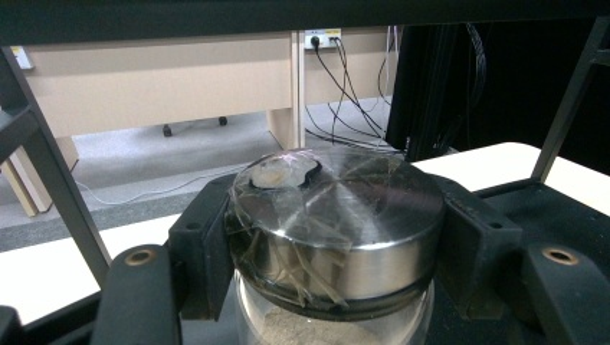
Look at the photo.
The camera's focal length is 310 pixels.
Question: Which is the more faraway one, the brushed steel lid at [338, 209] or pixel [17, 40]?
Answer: pixel [17, 40]

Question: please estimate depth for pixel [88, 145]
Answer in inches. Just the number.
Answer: 74.0

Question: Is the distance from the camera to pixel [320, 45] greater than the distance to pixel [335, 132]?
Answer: nope

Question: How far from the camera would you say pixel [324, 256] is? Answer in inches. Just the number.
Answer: 2.6

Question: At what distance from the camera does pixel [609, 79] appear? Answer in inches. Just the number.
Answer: 29.3

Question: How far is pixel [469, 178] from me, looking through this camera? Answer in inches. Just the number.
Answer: 13.6

